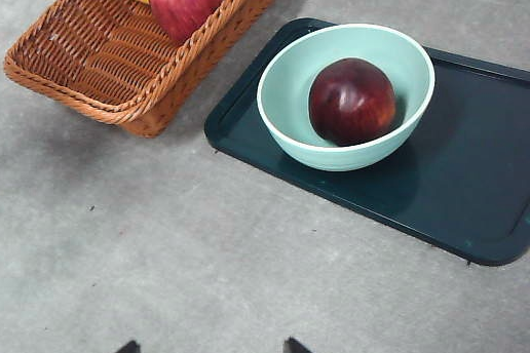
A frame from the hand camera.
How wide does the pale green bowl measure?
11.8 cm
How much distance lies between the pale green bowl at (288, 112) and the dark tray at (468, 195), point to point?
14.4 cm
